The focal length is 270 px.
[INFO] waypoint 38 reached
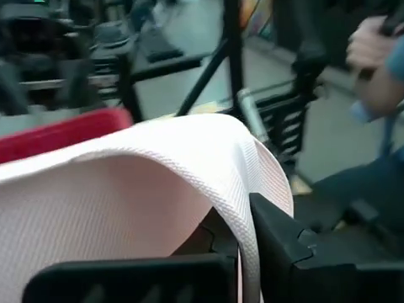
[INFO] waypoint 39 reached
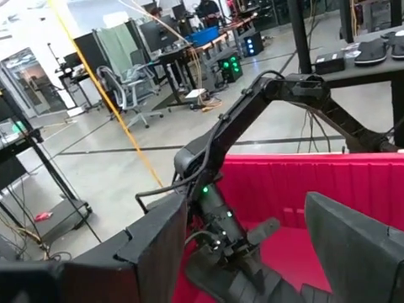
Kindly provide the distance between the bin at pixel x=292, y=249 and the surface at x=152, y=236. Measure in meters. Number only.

0.616

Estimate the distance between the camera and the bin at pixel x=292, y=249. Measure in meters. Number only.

0.608

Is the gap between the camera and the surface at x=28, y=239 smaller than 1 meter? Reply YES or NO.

NO.

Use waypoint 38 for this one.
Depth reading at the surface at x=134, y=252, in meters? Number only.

0.147

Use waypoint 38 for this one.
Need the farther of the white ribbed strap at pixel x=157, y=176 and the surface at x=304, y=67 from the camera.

surface at x=304, y=67

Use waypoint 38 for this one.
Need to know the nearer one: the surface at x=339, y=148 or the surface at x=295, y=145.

surface at x=295, y=145

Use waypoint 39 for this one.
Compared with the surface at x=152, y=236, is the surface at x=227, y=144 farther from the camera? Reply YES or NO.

YES.

